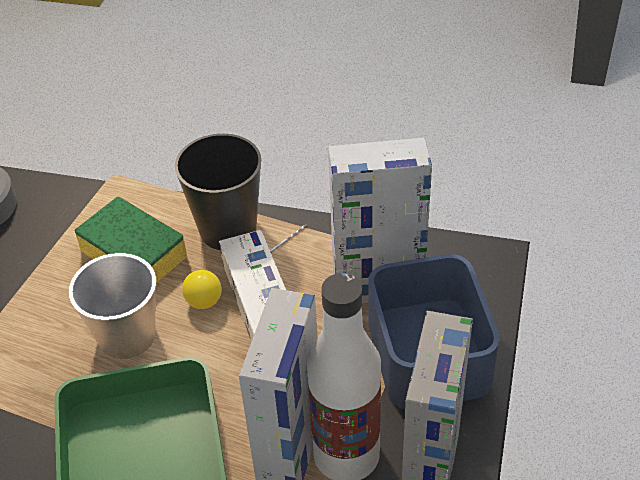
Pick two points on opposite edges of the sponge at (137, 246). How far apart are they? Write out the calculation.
True size ≈ 10.6 cm
Edges: (90, 218), (172, 267)
Apparent size = √((172 − 90)² + (267 − 218)²) = 96 px
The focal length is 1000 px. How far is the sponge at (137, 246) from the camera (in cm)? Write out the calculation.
Distance = focal length × true size / apparent size = 1000 × 10.6 / 96 = 110.4 cm
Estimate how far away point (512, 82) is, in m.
2.332
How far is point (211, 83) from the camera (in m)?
2.369
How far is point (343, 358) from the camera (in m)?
0.770
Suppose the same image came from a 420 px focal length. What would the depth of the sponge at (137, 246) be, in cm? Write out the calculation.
Distance = focal length × true size / apparent size = 420 × 10.6 / 96 = 46.4 cm
